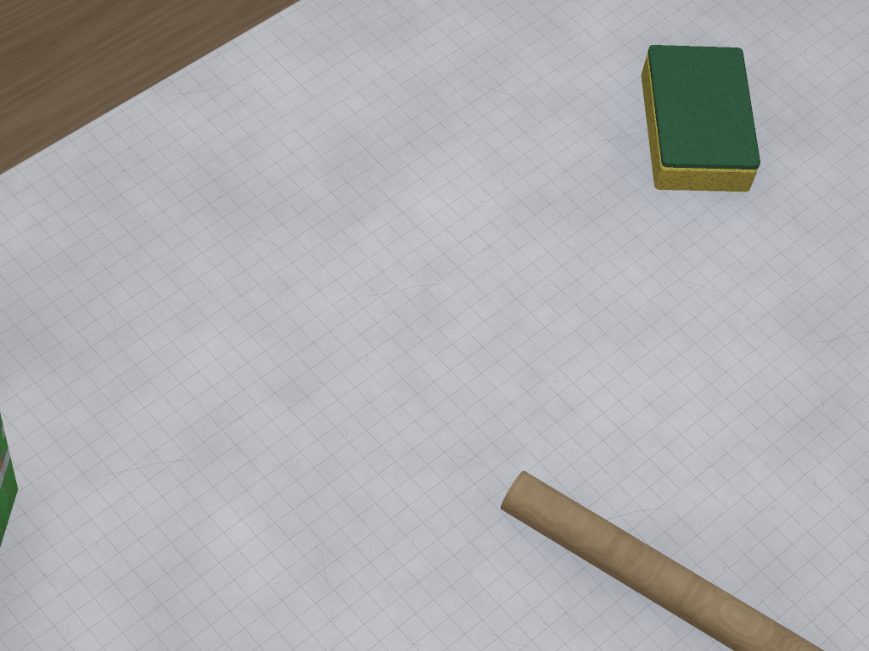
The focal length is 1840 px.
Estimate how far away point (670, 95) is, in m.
1.15
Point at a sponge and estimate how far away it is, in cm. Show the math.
Position in the image: (699, 119)
Opposite edges: (646, 124), (752, 111)
Apparent span = sqrt((752 - 646)^2 + (124 - 111)^2) = 107 px
Real span ≈ 6.6 cm
Depth = focal length * real span / apparent span = 1840 * 6.6 / 107 = 113.5 cm
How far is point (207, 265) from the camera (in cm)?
109.3
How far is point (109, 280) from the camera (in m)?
1.08
